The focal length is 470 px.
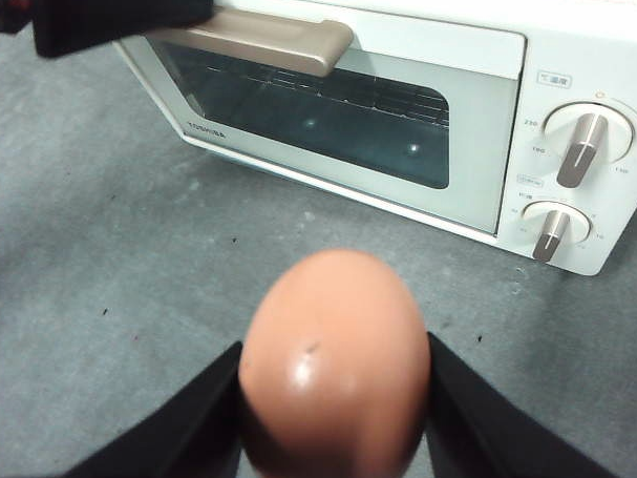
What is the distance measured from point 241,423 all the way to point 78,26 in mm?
197

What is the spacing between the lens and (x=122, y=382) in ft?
1.199

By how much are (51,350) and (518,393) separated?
14.05 inches

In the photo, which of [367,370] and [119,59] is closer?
[367,370]

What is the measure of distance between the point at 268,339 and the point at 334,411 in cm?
2.0

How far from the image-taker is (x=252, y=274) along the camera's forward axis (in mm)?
388

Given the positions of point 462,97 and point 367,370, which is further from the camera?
point 462,97

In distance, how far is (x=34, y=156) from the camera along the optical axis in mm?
523

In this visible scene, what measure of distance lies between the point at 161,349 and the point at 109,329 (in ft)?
0.173

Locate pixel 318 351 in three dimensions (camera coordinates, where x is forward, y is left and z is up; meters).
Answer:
(0.089, 0.000, -0.021)

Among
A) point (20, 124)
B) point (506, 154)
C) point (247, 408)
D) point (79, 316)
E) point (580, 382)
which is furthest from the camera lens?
point (20, 124)

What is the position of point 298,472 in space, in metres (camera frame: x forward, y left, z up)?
(0.087, 0.004, -0.043)

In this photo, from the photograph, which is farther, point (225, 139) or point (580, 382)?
point (225, 139)

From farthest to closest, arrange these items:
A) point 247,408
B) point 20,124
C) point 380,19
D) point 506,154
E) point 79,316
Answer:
point 20,124 > point 79,316 > point 506,154 > point 380,19 > point 247,408

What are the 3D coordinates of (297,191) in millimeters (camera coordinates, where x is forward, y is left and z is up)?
(420, 19, 42)

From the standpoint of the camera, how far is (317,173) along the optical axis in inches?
14.90

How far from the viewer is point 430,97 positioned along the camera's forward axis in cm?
25.6

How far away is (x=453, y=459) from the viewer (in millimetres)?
89

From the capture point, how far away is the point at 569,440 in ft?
0.919

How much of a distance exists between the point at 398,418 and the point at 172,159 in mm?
433

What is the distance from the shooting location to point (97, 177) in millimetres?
485

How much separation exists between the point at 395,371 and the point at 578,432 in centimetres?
25.4

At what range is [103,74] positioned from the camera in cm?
57.1
